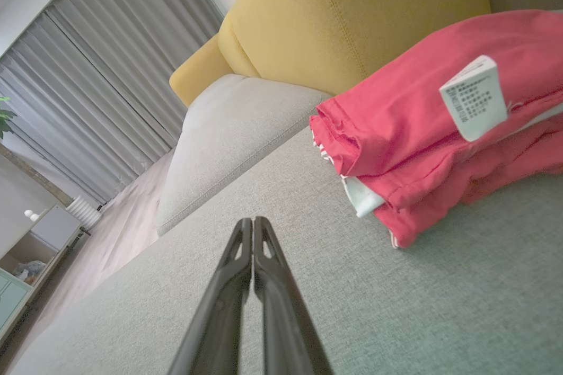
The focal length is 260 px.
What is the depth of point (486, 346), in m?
0.118
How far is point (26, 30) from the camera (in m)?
2.812
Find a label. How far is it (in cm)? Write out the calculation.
Pixel: (472, 96)
Edges: (463, 69), (493, 128)
Size in the image = sqrt((493 - 463)^2 + (128 - 69)^2) = 66 px
Real size: about 3.5 cm
Depth = focal length * real size / size in the image = 260 * 3.5 / 66 = 13.8 cm
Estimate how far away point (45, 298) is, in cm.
220.2
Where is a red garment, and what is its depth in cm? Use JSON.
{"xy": [389, 138], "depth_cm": 15.8}
